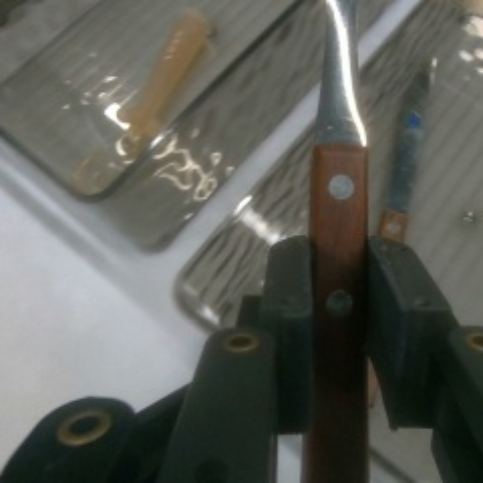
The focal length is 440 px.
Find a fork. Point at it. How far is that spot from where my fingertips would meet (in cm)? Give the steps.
Where the fingertips would meet: at (333, 275), depth ≈ 11.2 cm
Fork: at (337, 212), depth ≈ 8.9 cm
Ahead = object depth - fingertip depth = 8.9 - 11.2 = -2.3 cm
Right of the fingertips ≈ -0.1 cm
Down from the fingertips ≈ -1.4 cm
Distance = sqrt(ahead^2 + right^2 + down^2) = sqrt((-2.3)^2 + (-0.1)^2 + (-1.4)^2) = 2.7 cm
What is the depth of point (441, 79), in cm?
26.7
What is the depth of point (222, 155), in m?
0.218
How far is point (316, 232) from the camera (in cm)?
9.0
